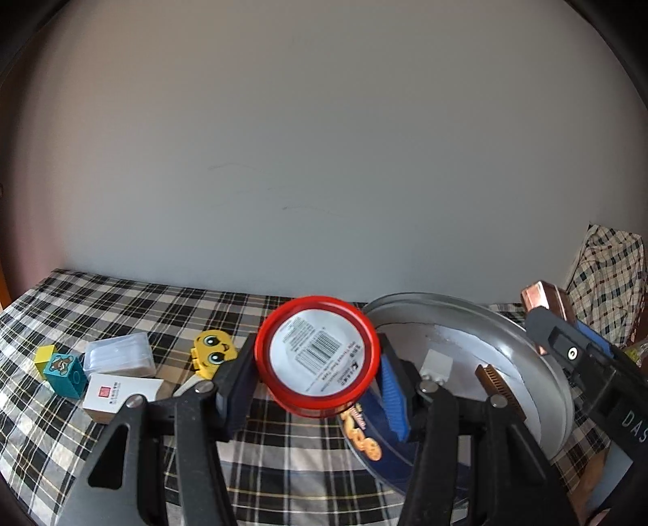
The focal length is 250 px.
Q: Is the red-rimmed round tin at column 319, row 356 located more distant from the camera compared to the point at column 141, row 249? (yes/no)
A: no
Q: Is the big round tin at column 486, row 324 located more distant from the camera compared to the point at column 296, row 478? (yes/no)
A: yes
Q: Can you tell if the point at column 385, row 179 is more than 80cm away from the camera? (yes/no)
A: no
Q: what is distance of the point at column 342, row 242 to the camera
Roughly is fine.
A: about 37cm
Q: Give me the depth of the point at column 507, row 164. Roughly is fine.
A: about 32cm
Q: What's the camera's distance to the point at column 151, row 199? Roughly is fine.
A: about 31cm
